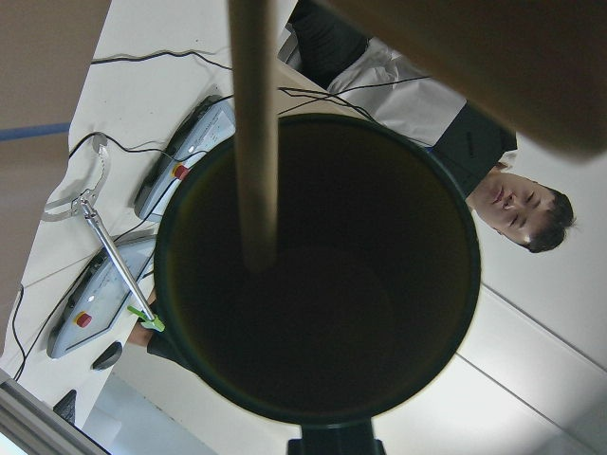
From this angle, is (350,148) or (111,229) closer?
(350,148)

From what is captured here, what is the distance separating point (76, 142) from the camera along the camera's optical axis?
2.017ft

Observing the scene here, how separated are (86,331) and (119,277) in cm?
15.2

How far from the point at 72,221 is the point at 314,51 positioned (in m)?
0.804

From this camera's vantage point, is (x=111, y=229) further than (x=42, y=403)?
Yes

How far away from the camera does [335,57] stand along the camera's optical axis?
1.251m

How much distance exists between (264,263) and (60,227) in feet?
2.267

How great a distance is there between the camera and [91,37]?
0.374 meters

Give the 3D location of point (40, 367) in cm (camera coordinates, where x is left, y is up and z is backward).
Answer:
(58.7, -30.6, -97.8)

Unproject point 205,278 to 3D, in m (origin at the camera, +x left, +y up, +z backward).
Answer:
(0.031, -0.015, -0.139)

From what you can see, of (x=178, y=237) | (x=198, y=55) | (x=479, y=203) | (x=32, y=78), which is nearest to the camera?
(x=178, y=237)

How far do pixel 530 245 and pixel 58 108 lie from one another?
1.177 m

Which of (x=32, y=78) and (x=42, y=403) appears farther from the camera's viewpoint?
(x=42, y=403)

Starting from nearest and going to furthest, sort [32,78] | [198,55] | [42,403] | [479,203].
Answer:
1. [32,78]
2. [42,403]
3. [198,55]
4. [479,203]

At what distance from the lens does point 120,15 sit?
540 millimetres

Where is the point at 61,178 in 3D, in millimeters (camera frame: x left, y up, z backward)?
(244, 52, -442)

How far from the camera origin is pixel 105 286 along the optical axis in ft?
3.122

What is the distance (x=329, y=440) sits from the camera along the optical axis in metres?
0.121

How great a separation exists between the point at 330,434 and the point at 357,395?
0.024m

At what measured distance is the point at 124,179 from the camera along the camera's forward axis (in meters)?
0.799

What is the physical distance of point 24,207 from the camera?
431 millimetres

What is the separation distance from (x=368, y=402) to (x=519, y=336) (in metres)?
2.600

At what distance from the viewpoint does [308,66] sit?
4.287ft
